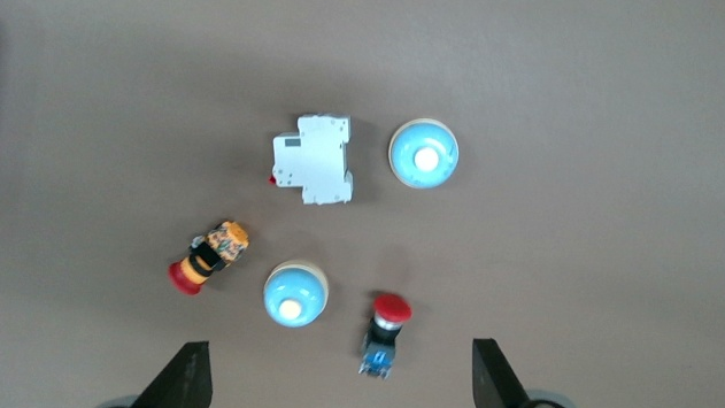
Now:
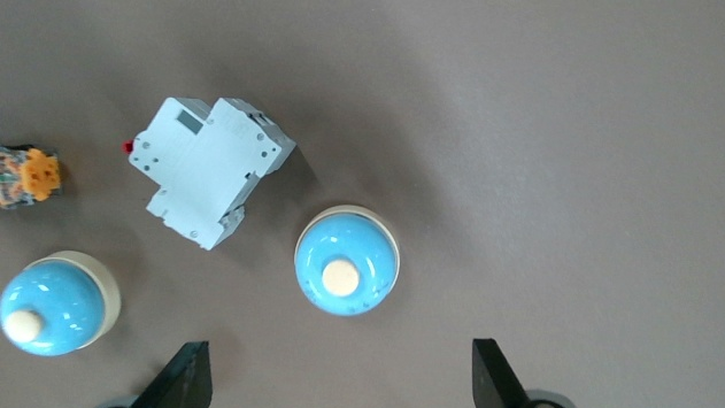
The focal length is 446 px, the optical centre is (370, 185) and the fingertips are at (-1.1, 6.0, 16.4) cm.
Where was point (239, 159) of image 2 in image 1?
[331, 140]
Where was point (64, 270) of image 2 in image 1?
[285, 272]
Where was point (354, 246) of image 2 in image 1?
[420, 139]
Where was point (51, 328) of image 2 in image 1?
[302, 303]
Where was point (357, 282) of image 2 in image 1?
[436, 154]
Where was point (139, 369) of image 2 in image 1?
[360, 303]
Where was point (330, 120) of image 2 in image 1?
[358, 87]
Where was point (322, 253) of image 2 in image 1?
[407, 157]
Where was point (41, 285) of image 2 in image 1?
[280, 287]
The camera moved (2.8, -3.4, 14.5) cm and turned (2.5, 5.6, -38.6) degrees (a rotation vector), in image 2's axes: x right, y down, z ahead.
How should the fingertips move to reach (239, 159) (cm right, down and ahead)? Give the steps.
In image 1: (331, 140)
Lens distortion: small
Corrected for the turn = (331, 140) rotated by (-2.5, -5.6, 38.6) degrees = (321, 129)
Shift in x = 321 − 239 = 82 px
Pixels from centre = 321 − 370 = -49 px
Depth = (focal length × move right − pixels from centre × move ahead) ÷ shift = (446 × 2.8 − (-49) × 14.5) ÷ 82 = (1248.8 − (-710.5)) ÷ 82 = 1959.3 ÷ 82 = 23.9 cm
Right of the camera = (x − centre x) × depth ÷ focal length = (239 − 370) × 23.9 ÷ 446 = -7.0 cm
Down from the camera = (y − centre y) × depth ÷ focal length = (159 − 185) × 23.9 ÷ 446 = -1.4 cm
Offset = (right, down, depth) − fingertips = (-7.0, -1.4, 23.9) − (-1.1, 6.0, 16.4) = (-5.9, -7.4, 7.5) cm
Would closing now pinch that exact spot? no
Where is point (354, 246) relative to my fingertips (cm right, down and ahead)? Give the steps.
In image 1: (420, 139)
Lens distortion: small
Corrected for the turn = (420, 139) rotated by (-2.5, -5.6, 38.6) degrees = (391, 184)
Shift in y = 184 − 246 = -62 px
Pixels from centre = 184 − 185 = -1 px
Depth = (focal length × move down − pixels from centre × move ahead) ÷ shift = (446 × (-3.4) − (-1) × 14.5) ÷ (-62) = (-1516.4 − (-14.5)) ÷ (-62) = -1501.9 ÷ (-62) = 24.2 cm
Right of the camera = (x − centre x) × depth ÷ focal length = (354 − 370) × 24.2 ÷ 446 = -0.9 cm
Down from the camera = (y − centre y) × depth ÷ focal length = (246 − 185) × 24.2 ÷ 446 = 3.3 cm
Offset = (right, down, depth) − fingertips = (-0.9, 3.3, 24.2) − (-1.1, 6.0, 16.4) = (0.2, -2.7, 7.8) cm
Would closing now pinch that exact spot? no
